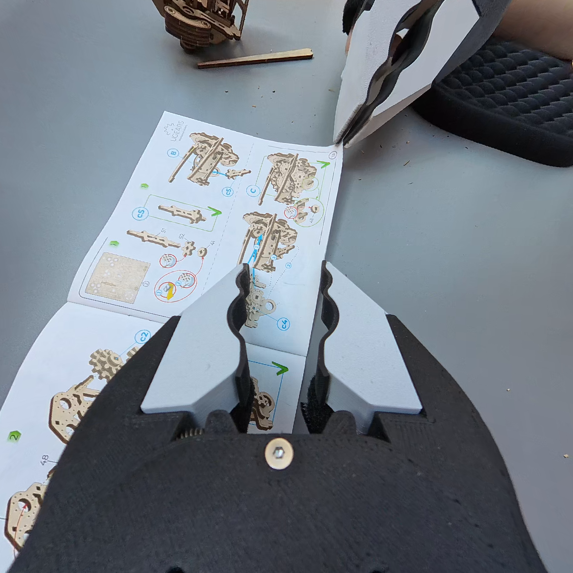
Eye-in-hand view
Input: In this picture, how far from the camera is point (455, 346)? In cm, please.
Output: Depth: 16.0 centimeters.
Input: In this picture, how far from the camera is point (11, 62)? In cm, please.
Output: I'd say 17.7 centimeters.
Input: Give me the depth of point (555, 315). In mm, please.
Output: The camera is 177 millimeters from point (555, 315).
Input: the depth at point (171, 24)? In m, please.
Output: Maybe 0.174 meters.
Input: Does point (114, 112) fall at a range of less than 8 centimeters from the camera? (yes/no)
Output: no
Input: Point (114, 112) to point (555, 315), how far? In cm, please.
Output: Close to 35.8 centimeters.
